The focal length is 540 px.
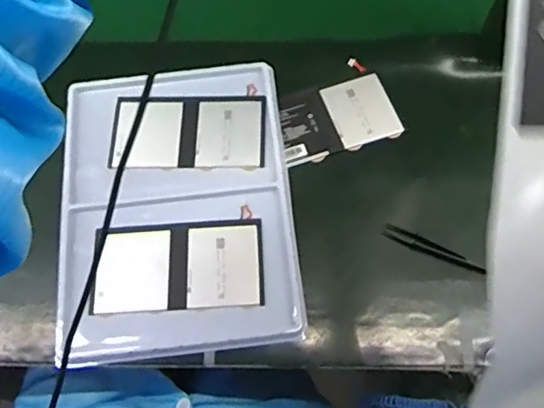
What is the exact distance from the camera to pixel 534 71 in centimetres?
16.9

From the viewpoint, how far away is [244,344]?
0.52 meters

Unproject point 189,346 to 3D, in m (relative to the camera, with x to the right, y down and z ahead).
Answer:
(-0.080, 0.138, 0.519)

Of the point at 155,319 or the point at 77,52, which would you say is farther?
the point at 77,52

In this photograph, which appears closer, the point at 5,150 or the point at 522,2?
the point at 522,2

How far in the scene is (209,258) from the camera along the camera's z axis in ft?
1.83

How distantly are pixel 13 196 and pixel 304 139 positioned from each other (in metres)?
0.43

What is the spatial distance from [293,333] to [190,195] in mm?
185

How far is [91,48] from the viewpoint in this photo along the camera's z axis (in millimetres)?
653

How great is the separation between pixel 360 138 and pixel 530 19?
0.44 metres

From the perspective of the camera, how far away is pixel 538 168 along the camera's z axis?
0.557 ft

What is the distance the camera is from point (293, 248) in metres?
0.56

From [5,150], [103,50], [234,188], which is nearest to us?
[5,150]

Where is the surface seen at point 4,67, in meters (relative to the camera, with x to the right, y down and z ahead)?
(-0.099, -0.051, 0.200)

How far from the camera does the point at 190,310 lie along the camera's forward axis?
53.6 centimetres

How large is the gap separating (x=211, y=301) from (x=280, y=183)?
0.15 m

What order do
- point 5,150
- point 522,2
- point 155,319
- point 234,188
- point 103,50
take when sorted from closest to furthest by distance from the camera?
point 522,2 < point 5,150 < point 155,319 < point 234,188 < point 103,50

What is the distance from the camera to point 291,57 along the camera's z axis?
0.66 meters

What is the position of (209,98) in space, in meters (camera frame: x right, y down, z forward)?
(-0.073, -0.123, 0.630)

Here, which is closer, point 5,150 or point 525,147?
point 525,147

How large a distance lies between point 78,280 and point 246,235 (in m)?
0.18

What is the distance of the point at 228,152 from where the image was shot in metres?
0.60

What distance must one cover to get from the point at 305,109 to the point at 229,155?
106 millimetres
